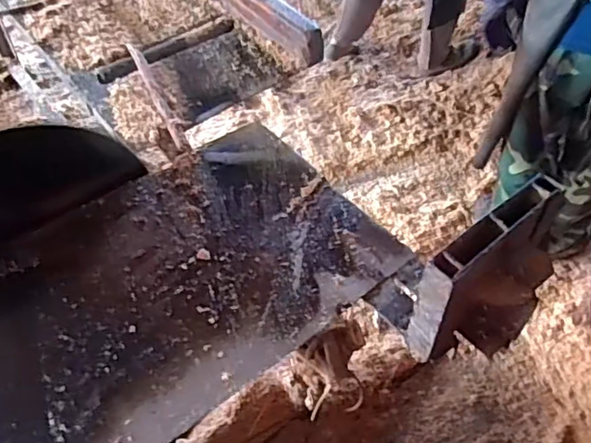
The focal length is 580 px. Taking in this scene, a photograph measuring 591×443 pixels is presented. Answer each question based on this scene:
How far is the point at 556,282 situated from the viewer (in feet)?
5.59

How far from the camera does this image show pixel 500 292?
0.67 meters

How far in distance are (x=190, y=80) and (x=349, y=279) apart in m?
0.54

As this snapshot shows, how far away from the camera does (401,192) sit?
201.8 centimetres

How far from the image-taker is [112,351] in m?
0.77

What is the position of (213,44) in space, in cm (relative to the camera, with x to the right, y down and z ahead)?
(-17.0, -36.7, 120.8)

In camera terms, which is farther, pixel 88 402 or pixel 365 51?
pixel 365 51

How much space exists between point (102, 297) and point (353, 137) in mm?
1531

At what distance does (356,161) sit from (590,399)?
1.07 m

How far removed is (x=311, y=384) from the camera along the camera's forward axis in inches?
45.34

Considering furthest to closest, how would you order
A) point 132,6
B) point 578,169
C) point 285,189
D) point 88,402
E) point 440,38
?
1. point 440,38
2. point 578,169
3. point 132,6
4. point 285,189
5. point 88,402

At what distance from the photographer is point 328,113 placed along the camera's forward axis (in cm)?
230.3

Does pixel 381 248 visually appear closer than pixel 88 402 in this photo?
No

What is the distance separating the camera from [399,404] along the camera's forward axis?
1529mm

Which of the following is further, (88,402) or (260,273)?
(260,273)

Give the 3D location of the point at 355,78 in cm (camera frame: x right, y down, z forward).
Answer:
(25.4, -61.0, 247.6)

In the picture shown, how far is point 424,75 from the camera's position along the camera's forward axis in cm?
244.1

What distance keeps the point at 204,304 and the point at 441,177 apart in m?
1.44

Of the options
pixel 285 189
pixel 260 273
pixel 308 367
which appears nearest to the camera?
pixel 260 273

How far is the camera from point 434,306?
2.152 feet

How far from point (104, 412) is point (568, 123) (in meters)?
1.16

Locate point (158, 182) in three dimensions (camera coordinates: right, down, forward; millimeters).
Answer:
(-226, -65, 964)

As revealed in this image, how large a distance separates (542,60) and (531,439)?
0.92 m
